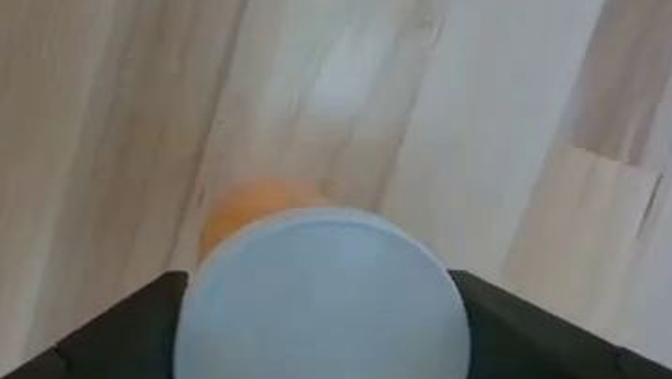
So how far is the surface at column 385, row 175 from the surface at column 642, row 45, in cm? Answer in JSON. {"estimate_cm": 8.5}
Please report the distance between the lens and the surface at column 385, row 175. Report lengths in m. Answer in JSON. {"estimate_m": 0.180}
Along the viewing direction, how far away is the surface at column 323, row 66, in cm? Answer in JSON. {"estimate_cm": 17.1}
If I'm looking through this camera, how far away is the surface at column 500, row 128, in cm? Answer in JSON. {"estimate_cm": 18.6}
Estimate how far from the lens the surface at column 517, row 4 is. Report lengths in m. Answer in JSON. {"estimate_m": 0.180}
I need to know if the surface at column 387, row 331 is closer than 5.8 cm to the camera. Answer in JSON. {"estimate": false}
